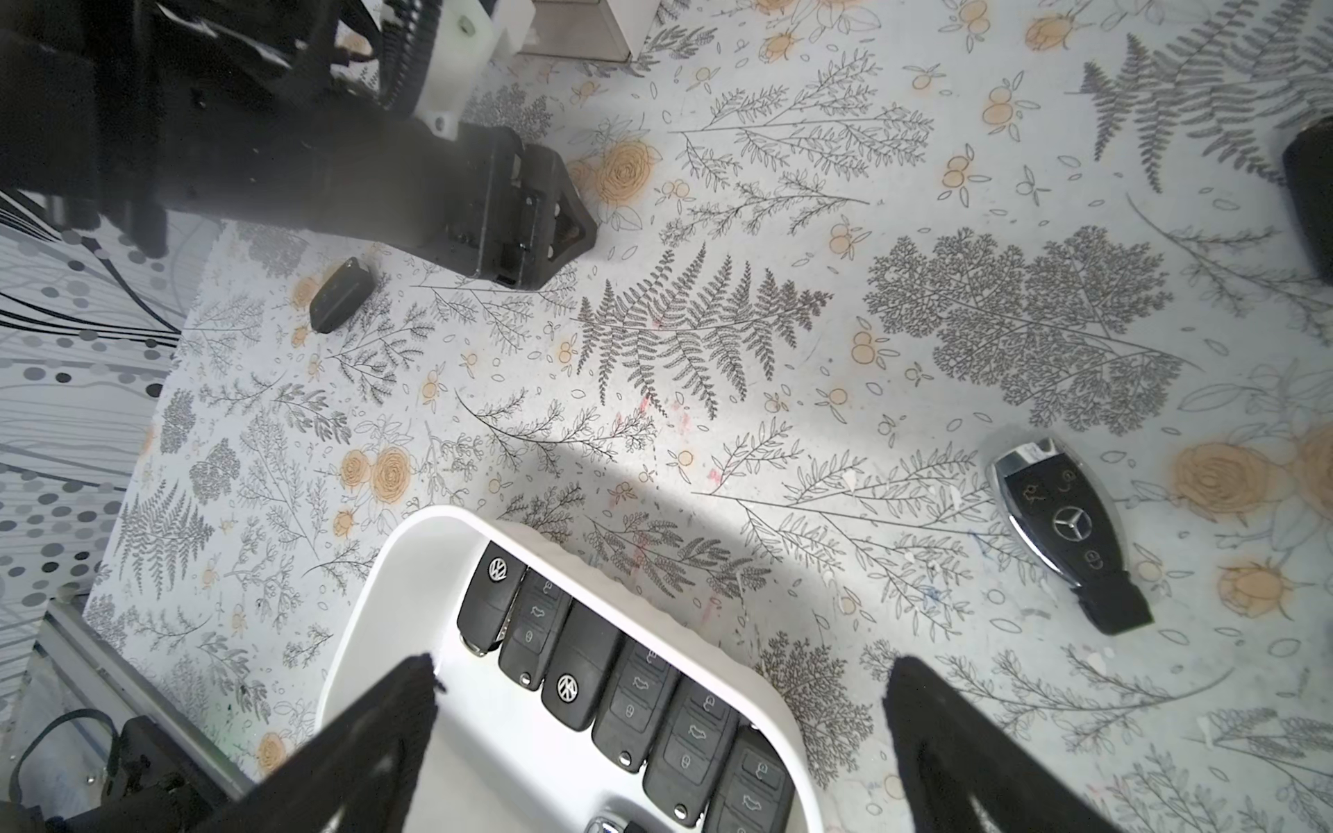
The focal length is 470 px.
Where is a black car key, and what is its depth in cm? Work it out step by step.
Location: (590, 637)
Endpoints: (551, 656), (606, 677)
Apparent span = √((606 − 551)² + (677 − 656)²) = 59 px
True span ≈ 3.3 cm
Depth = focal length × true span / apparent span = 470 × 3.3 / 59 = 26.3 cm
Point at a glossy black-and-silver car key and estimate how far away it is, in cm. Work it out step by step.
Location: (543, 602)
Endpoints: (509, 622), (557, 638)
Apparent span = √((557 − 509)² + (638 − 622)²) = 51 px
True span ≈ 3.0 cm
Depth = focal length × true span / apparent span = 470 × 3.0 / 51 = 27.6 cm
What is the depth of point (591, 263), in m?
0.32
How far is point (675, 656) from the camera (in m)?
0.19
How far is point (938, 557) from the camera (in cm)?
21.7
